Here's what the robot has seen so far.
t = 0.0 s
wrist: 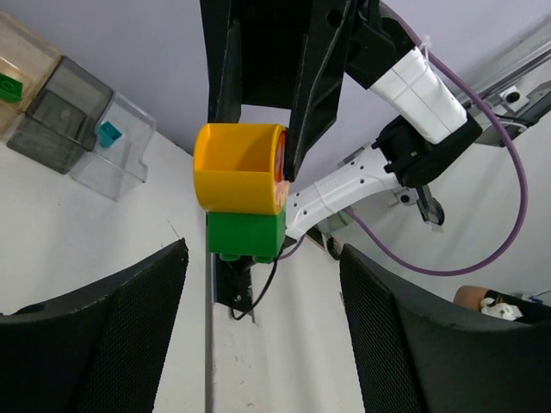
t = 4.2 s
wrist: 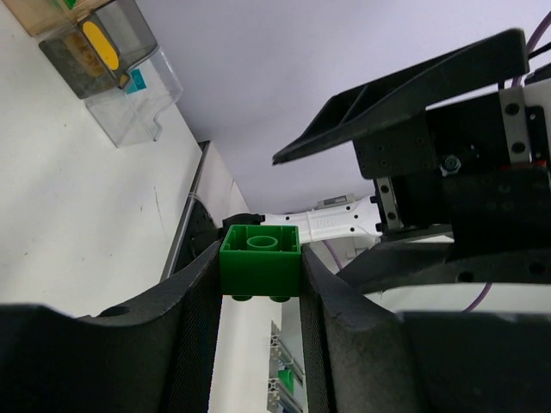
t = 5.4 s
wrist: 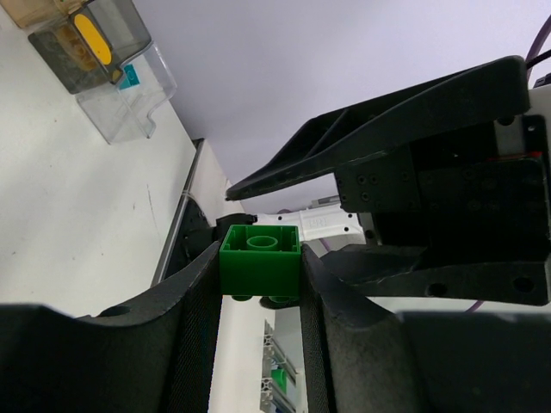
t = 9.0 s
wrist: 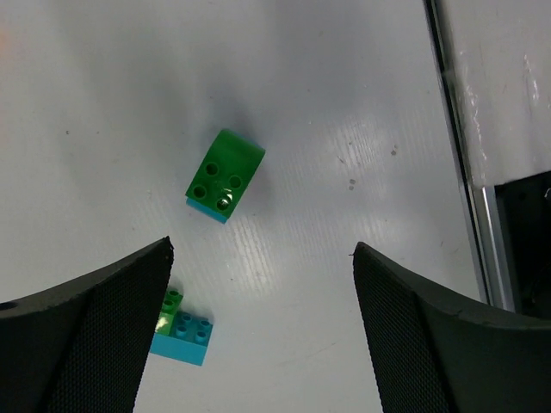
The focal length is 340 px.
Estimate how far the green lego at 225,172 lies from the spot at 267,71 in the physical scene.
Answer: 9.3 cm
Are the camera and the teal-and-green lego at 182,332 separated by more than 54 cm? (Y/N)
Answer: N
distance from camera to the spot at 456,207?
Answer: 27.7 cm
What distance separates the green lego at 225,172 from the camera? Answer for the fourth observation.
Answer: 20.8 cm
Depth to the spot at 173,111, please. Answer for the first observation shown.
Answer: 70.9 cm
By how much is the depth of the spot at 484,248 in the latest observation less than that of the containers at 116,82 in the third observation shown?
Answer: 13.0 cm
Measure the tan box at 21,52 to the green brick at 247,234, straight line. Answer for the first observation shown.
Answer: 53.1 cm
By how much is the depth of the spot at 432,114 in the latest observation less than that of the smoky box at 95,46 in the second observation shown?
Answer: 13.0 cm
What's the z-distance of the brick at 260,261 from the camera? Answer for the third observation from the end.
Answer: 12.8 cm
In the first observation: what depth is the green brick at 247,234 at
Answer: 14.5 cm
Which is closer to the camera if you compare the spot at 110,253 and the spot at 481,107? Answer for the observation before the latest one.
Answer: the spot at 481,107
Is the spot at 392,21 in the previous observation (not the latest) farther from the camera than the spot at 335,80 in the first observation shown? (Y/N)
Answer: Y
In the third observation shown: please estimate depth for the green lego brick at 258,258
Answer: 12.8 cm
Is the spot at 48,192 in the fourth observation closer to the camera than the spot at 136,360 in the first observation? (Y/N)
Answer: N
